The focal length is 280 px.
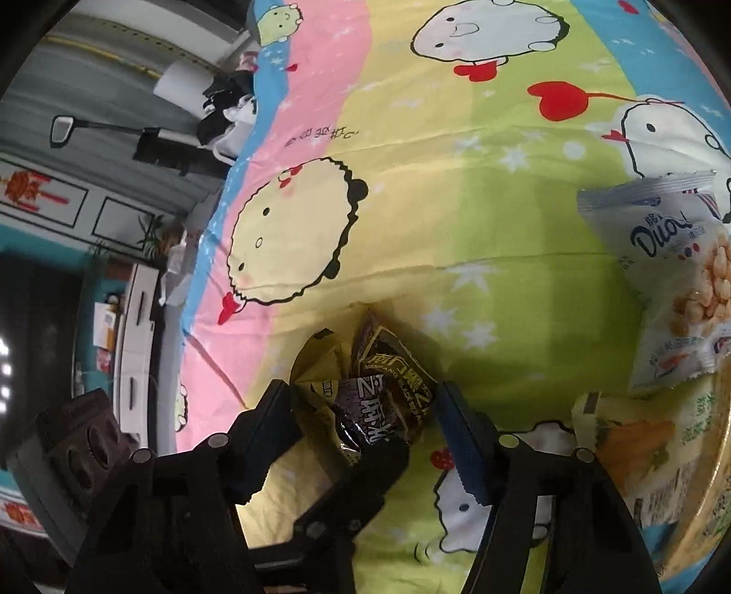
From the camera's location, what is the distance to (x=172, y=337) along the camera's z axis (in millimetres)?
1455

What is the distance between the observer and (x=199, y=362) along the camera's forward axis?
0.761 feet

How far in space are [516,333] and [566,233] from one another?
52 millimetres

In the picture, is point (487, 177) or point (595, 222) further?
point (487, 177)

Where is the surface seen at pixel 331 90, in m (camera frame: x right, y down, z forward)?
(-0.034, -0.234, 0.228)

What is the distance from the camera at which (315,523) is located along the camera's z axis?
0.070 meters

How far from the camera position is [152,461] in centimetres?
5.7

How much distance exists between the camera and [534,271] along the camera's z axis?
10.6cm

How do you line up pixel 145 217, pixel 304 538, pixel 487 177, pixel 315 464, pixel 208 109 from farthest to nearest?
pixel 145 217 → pixel 208 109 → pixel 315 464 → pixel 487 177 → pixel 304 538

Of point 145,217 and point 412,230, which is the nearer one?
point 412,230

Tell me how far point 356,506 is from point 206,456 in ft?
0.167

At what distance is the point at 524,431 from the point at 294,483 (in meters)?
0.145

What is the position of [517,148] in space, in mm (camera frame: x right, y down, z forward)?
(83, -89, 117)

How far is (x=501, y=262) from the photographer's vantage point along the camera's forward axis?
0.116 metres

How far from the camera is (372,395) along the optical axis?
0.104 m

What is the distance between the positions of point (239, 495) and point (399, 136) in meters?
0.211

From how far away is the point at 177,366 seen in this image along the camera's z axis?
1.341 meters

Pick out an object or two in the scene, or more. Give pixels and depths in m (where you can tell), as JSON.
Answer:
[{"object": "patterned sheet", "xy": [480, 228], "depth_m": 0.124}, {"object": "white Duo bag", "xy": [676, 283]}, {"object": "orange-printed packet", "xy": [640, 448]}, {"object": "gold snack packet", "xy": [379, 393], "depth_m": 0.104}]
